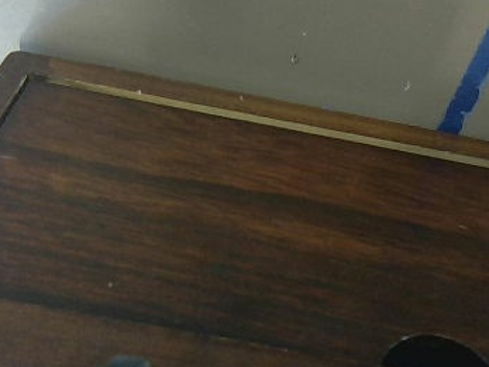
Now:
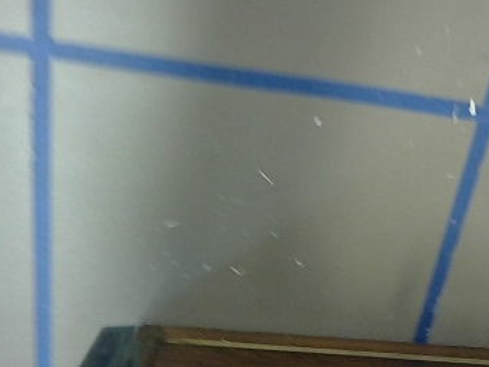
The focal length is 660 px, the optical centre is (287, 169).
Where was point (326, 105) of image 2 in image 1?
out of view
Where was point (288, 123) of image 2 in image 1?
out of view
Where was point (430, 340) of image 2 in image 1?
[466, 131]
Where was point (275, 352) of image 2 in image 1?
[214, 117]
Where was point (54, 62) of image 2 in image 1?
out of view
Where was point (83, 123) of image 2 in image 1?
out of view
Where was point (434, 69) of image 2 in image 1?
out of view
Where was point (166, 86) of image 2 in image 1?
out of view
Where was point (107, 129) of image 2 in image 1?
out of view
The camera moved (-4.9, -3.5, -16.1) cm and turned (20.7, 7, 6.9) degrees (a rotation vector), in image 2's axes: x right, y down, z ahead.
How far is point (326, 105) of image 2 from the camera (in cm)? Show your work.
Match in image 1: out of view, so can't triangulate
Estimated depth ≈ 35.9 cm
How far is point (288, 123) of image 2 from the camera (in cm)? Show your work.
Match in image 1: out of view, so can't triangulate
Estimated depth ≈ 36.2 cm
